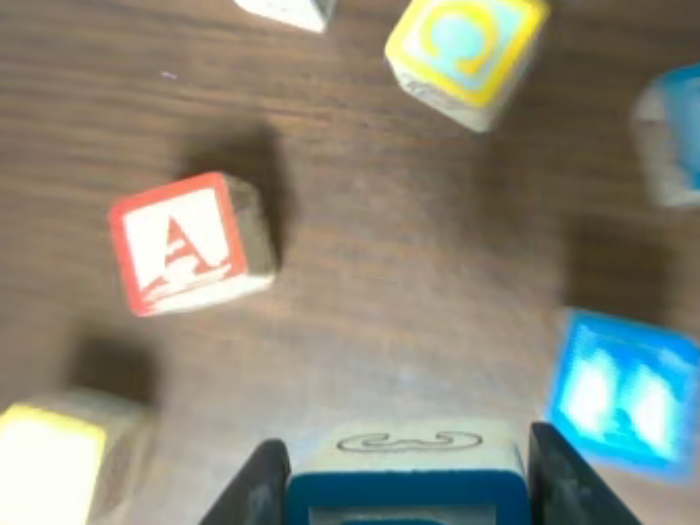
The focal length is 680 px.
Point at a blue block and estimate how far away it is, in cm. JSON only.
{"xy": [632, 376], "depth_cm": 15.6}
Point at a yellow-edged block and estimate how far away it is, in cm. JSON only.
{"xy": [61, 457], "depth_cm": 17.4}
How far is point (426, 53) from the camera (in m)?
0.167
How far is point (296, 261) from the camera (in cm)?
19.9
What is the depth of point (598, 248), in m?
0.188
